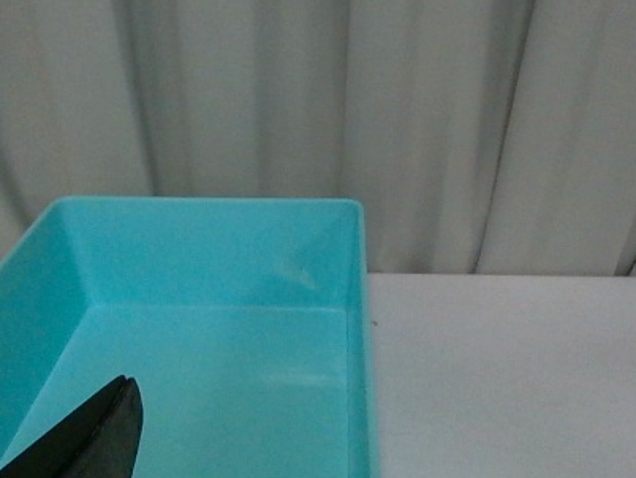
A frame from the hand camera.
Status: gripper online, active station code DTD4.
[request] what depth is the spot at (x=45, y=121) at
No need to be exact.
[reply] 20 in
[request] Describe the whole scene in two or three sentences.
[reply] An open turquoise plastic bin sits on a white surface, and nothing can be seen inside it apart from a dark gripper finger reaching in front of it at the lower left. Behind the surface hangs a pale grey curtain with vertical folds.
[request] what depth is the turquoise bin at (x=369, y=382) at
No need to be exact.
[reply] 12 in
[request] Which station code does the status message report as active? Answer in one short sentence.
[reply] The active station code is DTD4.
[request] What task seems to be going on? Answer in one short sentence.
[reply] The gripper seems to be held over or near an open container, perhaps to place or pick something, but the exact task isn't clear.
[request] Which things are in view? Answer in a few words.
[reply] Turquoise bin, white surface, grey curtain, dark gripper finger.
